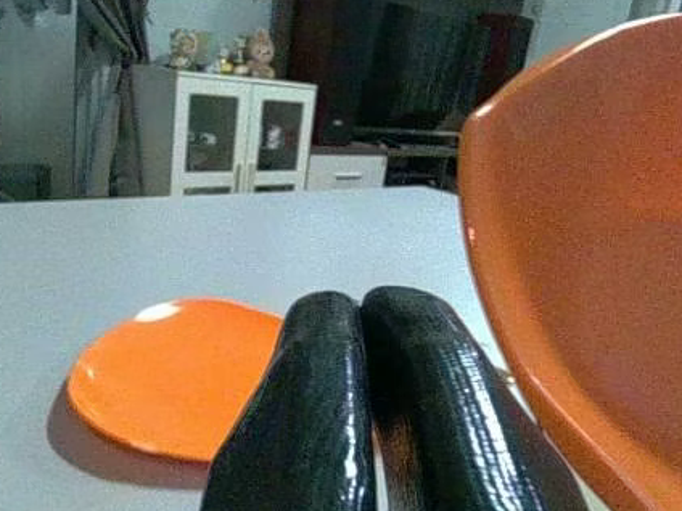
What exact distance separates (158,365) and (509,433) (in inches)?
16.37

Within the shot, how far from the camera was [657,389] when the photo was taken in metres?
0.245

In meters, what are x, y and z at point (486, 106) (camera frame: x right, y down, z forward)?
(0.055, -0.057, 0.253)

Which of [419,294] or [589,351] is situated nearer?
[419,294]

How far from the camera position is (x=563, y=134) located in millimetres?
268

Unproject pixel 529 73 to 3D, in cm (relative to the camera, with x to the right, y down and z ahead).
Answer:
(7.5, -7.2, 26.2)

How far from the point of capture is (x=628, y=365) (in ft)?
0.811

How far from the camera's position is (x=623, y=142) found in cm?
27.9

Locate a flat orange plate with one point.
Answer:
(176, 375)

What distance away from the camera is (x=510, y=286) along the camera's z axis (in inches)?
9.42

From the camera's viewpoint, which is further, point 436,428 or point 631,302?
point 631,302

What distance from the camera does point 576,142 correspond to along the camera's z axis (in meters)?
0.271

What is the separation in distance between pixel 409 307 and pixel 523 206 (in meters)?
0.183

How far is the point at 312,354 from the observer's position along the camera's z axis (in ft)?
0.245

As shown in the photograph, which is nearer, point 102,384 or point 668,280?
point 668,280

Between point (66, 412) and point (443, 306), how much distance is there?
0.370 meters

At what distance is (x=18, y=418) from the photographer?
387mm
